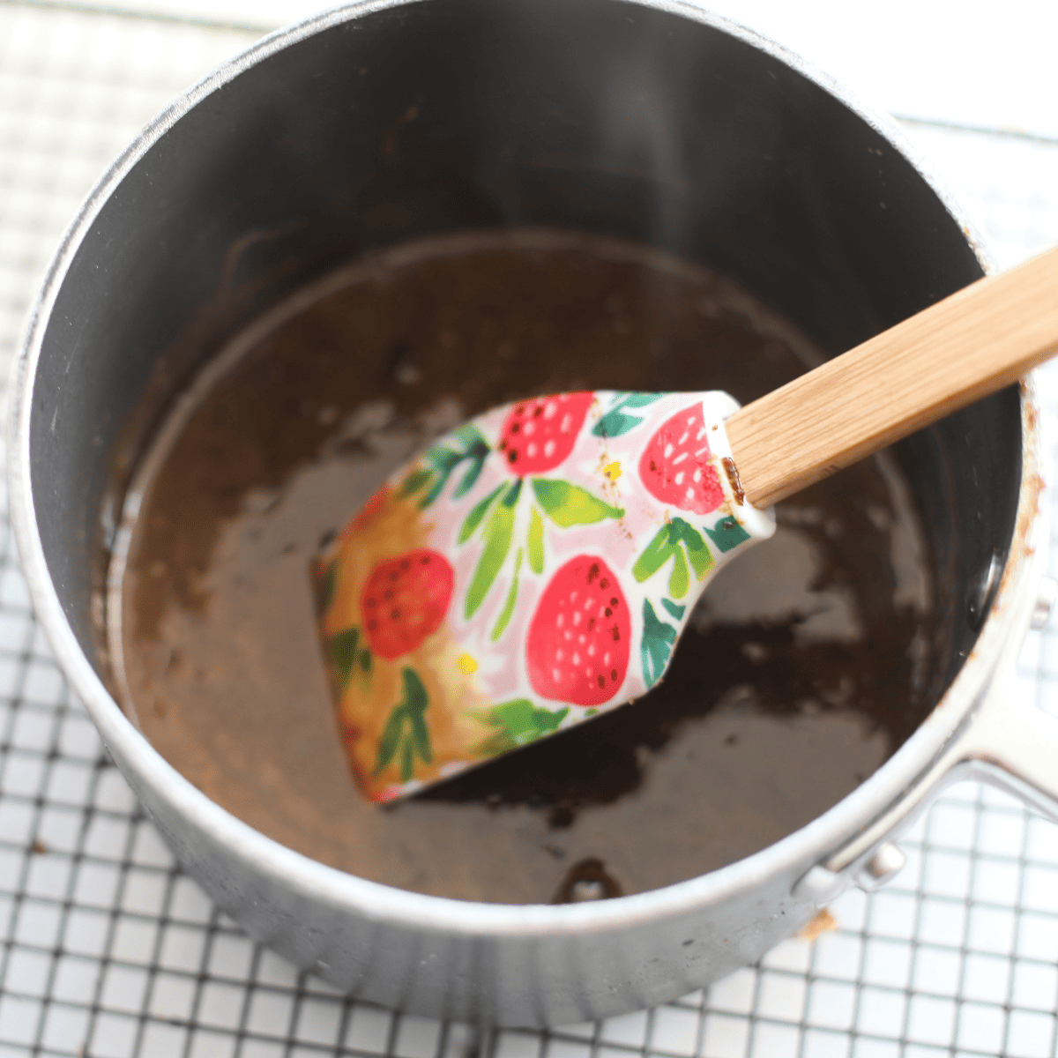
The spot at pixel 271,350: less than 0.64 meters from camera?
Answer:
Yep
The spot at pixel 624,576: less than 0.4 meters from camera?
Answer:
Yep
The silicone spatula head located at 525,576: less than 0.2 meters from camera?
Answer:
Nope
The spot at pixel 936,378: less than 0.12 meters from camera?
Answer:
Nope
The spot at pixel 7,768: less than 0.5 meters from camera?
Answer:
Yep
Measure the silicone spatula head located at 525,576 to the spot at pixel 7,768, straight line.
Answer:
It's about 98 millimeters.
